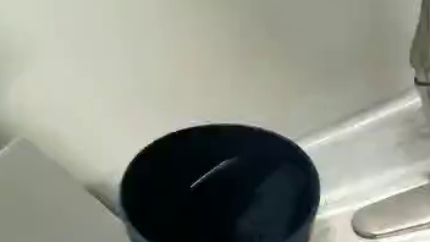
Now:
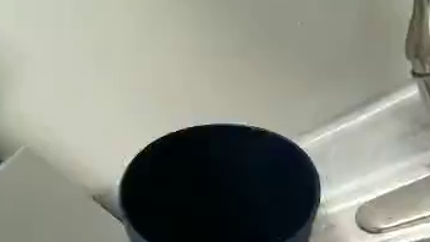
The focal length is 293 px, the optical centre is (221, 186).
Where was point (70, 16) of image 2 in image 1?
[74, 6]
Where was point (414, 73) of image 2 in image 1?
[417, 82]
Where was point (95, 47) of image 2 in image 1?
[98, 38]
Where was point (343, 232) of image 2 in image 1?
[338, 236]
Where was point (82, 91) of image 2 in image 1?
[82, 82]
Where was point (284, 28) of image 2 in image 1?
[289, 30]
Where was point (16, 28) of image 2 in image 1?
[18, 15]
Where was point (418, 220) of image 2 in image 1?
[413, 227]
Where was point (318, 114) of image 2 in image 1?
[318, 117]
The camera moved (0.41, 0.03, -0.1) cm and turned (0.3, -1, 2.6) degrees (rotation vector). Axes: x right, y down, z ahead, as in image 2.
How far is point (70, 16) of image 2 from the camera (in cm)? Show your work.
Same point in image 1: (74, 6)
Lens distortion: small
With the camera's turn undone = (74, 6) rotated by (-0.3, 1, -2.6) degrees = (73, 16)
Shift in x = 73 − 70 = 3 px, too small to triangulate
Depth by eye ≈ 36.4 cm
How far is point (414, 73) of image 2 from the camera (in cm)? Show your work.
Same point in image 1: (417, 82)
Lens distortion: small
With the camera's turn undone = (417, 82) rotated by (-0.3, 1, -2.6) degrees = (419, 74)
Shift in x = 419 − 414 = 5 px, too small to triangulate
Depth by eye ≈ 25.8 cm
